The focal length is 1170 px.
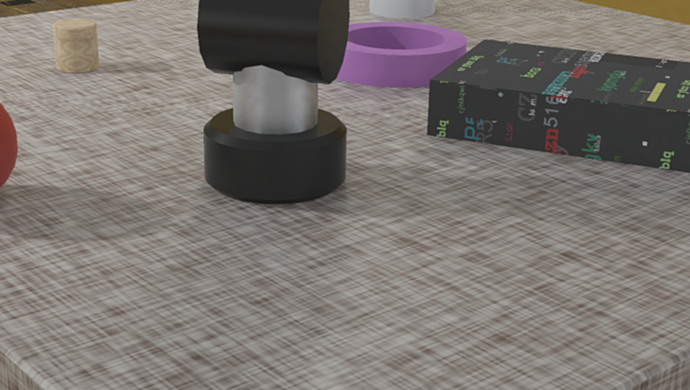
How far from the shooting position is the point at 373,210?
0.616 m

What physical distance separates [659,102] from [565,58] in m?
0.110

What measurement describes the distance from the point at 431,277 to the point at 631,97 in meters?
0.229

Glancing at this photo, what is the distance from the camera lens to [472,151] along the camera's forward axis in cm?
71.1

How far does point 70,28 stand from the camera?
0.845 m

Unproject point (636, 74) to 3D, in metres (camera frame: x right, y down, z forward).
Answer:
(0.187, -0.077, 0.751)

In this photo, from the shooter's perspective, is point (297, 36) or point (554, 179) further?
point (554, 179)

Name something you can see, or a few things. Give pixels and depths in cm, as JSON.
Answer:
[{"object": "cylinder", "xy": [76, 45], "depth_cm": 85.0}]

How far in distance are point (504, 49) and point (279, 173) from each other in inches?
10.08

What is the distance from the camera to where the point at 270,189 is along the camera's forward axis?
61.4 cm

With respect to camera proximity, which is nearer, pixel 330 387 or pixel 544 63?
pixel 330 387

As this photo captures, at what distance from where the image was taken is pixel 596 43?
3.232ft

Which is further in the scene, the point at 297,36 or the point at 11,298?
the point at 297,36

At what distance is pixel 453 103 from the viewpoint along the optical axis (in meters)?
0.725

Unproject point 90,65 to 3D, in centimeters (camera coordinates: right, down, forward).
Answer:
(-18.6, -9.5, 86.0)

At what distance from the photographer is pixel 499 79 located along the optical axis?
2.402 feet

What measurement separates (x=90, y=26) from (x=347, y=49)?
0.616 feet

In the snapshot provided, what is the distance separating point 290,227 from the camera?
0.593 metres
